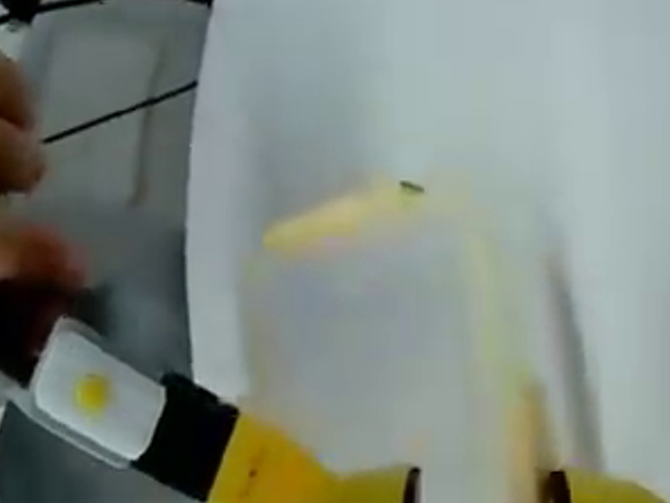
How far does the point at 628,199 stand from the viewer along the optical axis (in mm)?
157

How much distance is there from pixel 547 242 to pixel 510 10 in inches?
4.61

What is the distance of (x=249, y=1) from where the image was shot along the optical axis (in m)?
0.361

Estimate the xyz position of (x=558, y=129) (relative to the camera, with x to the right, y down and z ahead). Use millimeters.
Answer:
(91, -52, 179)

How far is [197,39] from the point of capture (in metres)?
0.409

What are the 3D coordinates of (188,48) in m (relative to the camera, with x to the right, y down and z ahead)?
(-0.147, -0.183, 0.406)

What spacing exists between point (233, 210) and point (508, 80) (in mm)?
200

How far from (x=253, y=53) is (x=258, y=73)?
2.4cm

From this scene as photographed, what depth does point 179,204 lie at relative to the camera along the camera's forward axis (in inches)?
15.30

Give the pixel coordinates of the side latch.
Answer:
(526, 470)

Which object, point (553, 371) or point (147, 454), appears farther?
point (553, 371)

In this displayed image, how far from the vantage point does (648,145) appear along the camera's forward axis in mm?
153

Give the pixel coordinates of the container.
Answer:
[393,391]

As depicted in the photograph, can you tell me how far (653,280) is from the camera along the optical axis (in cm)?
14.8

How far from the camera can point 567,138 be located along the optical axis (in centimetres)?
17.6

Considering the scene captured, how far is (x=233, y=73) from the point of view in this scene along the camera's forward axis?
35.3 centimetres

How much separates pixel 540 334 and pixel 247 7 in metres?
0.341

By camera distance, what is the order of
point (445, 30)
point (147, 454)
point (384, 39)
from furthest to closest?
point (384, 39)
point (445, 30)
point (147, 454)

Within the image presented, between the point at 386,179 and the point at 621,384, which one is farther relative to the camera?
the point at 386,179
